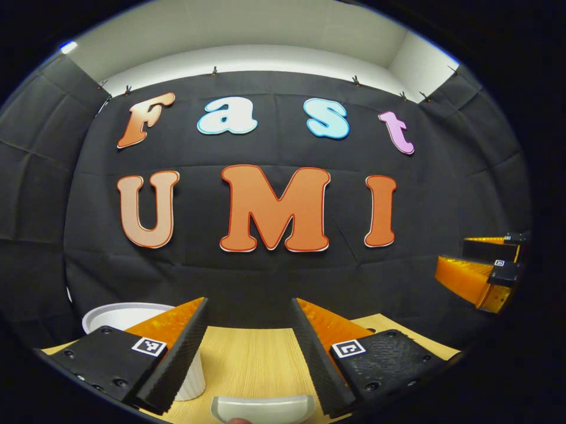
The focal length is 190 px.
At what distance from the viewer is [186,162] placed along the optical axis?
381 millimetres

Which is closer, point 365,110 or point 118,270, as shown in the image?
point 118,270

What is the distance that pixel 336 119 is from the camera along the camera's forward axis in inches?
17.13

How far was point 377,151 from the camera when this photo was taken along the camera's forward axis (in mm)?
465

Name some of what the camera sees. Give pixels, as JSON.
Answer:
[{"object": "white ribbed garbage bin", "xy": [123, 315]}, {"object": "wooden desktop", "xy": [250, 360]}]

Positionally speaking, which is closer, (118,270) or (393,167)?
(118,270)

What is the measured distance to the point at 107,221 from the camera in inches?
13.37

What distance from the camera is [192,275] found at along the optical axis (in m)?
0.376

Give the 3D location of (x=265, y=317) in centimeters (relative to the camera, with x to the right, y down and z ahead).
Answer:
(-3.3, 29.6, 40.0)

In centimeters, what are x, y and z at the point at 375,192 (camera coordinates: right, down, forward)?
(24.2, -5.5, 44.4)

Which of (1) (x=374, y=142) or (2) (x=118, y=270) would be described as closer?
(2) (x=118, y=270)

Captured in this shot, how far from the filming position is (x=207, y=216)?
0.385 m

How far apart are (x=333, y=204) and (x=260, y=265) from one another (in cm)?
22.5

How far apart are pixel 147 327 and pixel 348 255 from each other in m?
0.435

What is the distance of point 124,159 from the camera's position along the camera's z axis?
356 mm

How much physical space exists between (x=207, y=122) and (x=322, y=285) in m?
0.534

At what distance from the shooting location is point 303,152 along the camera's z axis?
422mm

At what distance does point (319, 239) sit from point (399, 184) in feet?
1.022
